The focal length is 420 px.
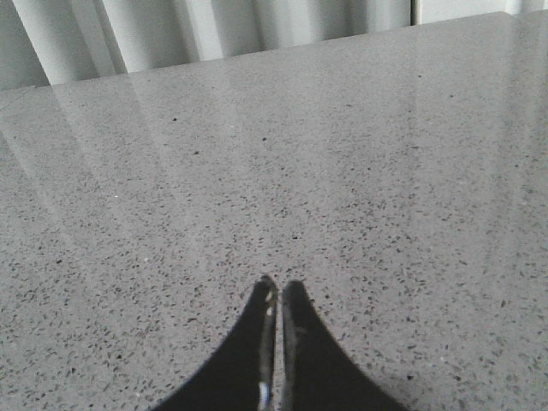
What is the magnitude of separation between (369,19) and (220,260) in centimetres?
47.9

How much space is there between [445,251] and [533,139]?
13.6 centimetres

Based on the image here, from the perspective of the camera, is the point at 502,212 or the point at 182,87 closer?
the point at 502,212

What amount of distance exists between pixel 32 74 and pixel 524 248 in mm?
706

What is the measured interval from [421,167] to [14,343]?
262 mm

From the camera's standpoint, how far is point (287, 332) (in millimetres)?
87

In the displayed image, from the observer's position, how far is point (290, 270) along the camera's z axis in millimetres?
226

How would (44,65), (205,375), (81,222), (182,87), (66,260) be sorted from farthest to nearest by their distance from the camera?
(44,65) → (182,87) → (81,222) → (66,260) → (205,375)

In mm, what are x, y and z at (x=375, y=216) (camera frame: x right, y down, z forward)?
(59, 12, 252)

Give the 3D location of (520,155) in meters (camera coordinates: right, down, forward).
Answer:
(0.161, -0.027, 0.280)

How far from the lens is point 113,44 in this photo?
24.63 inches

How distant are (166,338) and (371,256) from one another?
11.2 centimetres

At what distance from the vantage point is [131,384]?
0.184m

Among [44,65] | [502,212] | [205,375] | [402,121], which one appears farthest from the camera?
[44,65]

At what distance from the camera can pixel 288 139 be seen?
0.357m

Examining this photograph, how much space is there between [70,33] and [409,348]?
0.661 m

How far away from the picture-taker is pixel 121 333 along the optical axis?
20.9 centimetres

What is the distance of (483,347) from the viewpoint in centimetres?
17.1

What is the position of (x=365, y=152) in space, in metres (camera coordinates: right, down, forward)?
(0.067, -0.033, 0.317)

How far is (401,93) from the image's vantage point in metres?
0.399

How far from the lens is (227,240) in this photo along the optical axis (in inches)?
10.11

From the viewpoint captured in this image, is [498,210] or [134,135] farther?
[134,135]

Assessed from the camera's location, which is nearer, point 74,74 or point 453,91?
point 453,91
